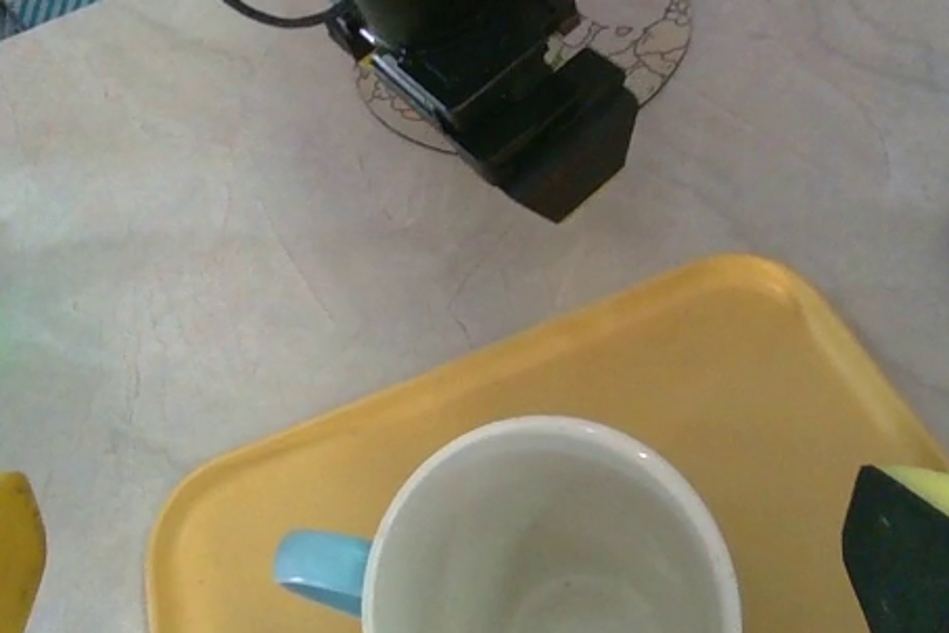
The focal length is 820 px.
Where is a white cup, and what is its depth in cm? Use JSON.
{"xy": [546, 565], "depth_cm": 26.1}
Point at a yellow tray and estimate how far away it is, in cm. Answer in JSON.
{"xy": [722, 362], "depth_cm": 30.6}
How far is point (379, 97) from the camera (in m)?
0.437
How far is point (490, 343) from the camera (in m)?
0.337
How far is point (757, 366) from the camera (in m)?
0.302
